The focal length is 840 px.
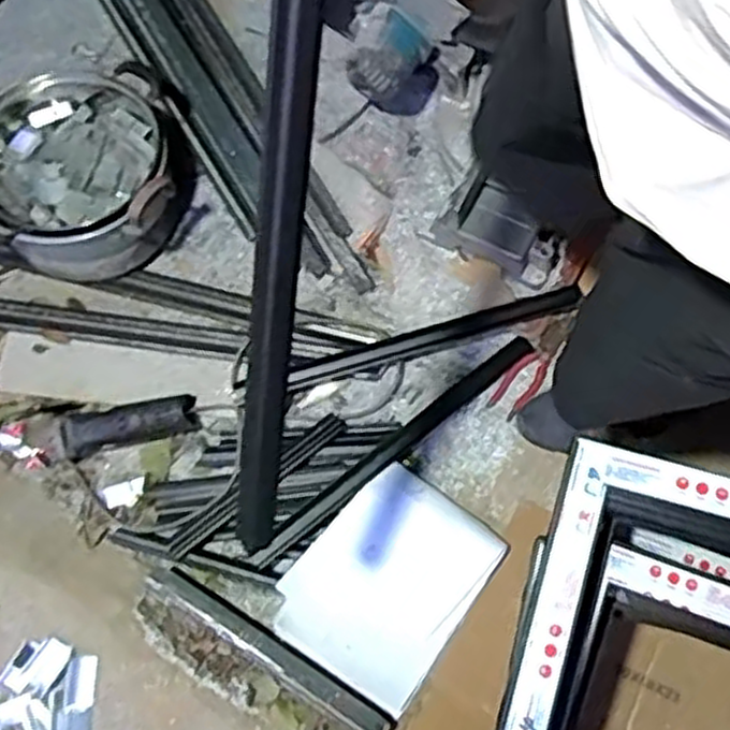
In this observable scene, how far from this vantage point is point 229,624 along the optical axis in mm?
1142

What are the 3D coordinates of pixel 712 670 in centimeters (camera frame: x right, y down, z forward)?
(49.9, 43.9, 117.4)

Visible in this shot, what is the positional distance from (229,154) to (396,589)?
76.1 centimetres

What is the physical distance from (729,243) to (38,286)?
120.3cm

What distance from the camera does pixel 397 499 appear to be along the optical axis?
1228mm

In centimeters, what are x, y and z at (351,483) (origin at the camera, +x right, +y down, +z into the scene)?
(-1.8, 17.3, 123.9)

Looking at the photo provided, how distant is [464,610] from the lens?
1186mm

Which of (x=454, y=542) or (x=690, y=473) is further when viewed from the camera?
(x=454, y=542)

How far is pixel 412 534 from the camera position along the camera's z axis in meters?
1.22

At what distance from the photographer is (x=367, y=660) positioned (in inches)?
46.76

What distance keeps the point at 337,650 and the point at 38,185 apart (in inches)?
31.92

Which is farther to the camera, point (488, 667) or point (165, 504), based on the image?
point (165, 504)

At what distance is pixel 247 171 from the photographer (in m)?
1.42

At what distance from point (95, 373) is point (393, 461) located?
47.8 centimetres

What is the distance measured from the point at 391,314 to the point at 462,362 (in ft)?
0.45

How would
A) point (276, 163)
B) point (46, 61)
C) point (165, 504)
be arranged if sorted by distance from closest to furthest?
point (276, 163) → point (165, 504) → point (46, 61)

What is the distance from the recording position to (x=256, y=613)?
121.1cm

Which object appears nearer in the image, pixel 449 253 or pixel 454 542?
pixel 454 542

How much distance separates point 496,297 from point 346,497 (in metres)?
0.38

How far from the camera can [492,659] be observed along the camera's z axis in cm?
113.3

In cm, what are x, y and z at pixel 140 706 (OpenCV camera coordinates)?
(-29.6, 45.5, 115.5)

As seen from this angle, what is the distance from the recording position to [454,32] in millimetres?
1204

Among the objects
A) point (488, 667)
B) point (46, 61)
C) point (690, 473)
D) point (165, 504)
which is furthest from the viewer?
point (46, 61)
